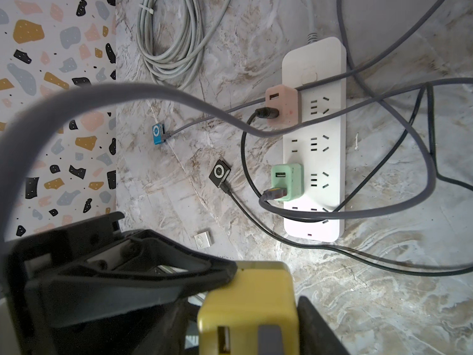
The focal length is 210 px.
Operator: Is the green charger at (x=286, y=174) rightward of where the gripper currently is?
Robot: Yes
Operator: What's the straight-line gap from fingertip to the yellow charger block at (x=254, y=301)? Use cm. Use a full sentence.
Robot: The straight-line distance between the gripper tips and the yellow charger block at (x=254, y=301) is 0.9cm.
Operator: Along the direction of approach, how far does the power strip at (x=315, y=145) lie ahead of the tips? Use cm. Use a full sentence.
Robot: For the fingertips to be even with the power strip at (x=315, y=145), the arm must advance 19.7cm.
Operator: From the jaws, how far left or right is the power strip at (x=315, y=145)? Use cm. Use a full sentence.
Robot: The sideways correction needed to align the end effector with the power strip at (x=315, y=145) is 9.1cm to the right.
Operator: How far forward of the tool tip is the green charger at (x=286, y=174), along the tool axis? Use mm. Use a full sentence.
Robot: The approach-axis offset between the TCP and the green charger at (x=286, y=174) is 163mm.
